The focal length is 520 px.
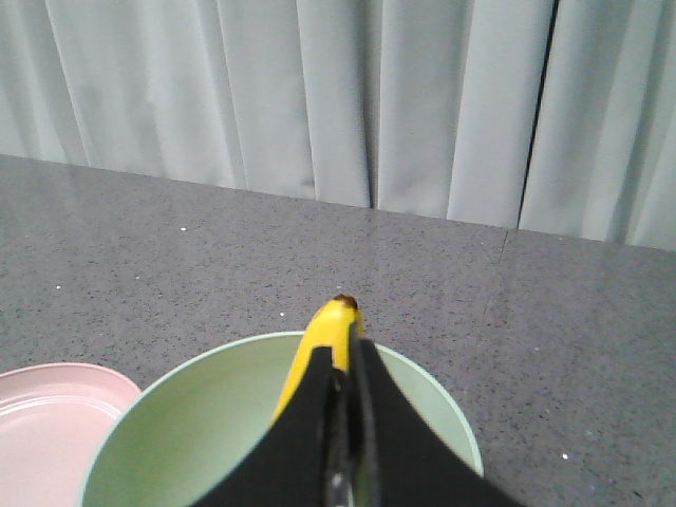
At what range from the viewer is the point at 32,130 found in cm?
93.2

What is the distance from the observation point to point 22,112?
0.92m

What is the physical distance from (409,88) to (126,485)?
1.692 feet

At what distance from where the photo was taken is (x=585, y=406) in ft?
1.35

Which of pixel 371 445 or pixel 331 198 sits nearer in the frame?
pixel 371 445

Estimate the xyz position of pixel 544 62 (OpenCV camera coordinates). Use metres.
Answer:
(0.229, -0.195, 0.574)

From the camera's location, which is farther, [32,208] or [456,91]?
[32,208]

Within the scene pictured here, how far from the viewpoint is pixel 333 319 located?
0.14m

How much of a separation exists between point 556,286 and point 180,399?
0.41 m

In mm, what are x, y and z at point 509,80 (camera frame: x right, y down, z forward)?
(195, -179, 584)

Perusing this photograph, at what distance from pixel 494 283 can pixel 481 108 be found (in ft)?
0.68

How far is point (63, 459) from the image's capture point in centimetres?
37.8

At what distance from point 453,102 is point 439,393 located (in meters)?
0.43

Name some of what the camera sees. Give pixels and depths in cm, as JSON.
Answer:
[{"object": "banana", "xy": [330, 325], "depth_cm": 13.9}]

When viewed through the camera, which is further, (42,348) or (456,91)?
(456,91)

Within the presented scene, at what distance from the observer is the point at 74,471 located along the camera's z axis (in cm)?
36.8

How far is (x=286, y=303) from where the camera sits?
54.4 centimetres

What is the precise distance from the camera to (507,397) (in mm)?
421
